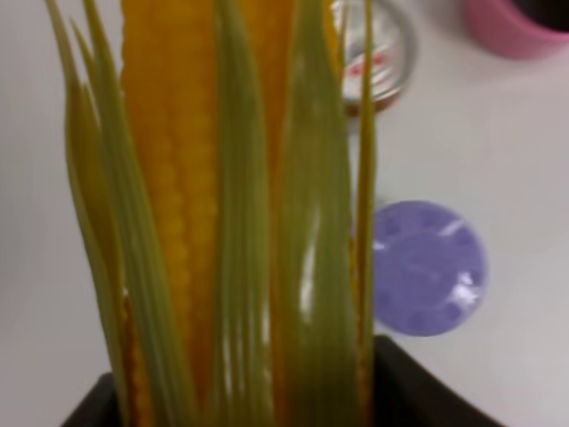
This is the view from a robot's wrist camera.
Work out whether the spot at pixel (57, 397) or the spot at pixel (190, 309) is the more distant one.
A: the spot at pixel (190, 309) B: the spot at pixel (57, 397)
B

Work out whether the spot at pixel (179, 95) or the spot at pixel (482, 271) is the more distant one.
A: the spot at pixel (179, 95) B: the spot at pixel (482, 271)
B

Work out whether the spot at pixel (248, 274) or the spot at pixel (402, 169) is the more distant one.
A: the spot at pixel (402, 169) B: the spot at pixel (248, 274)
A

What's the range from the camera to the spot at pixel (190, 318)?
A: 0.053 m B: 0.020 m C: 0.085 m D: 0.033 m
C

How far does the spot at pixel (482, 271) sit from the spot at pixel (190, 309)?
A: 0.112 m B: 0.031 m C: 0.214 m D: 0.059 m
C

Distance of the spot at pixel (190, 318) relative to the spot at pixel (248, 274)?
A: 0.022 m B: 0.011 m
B

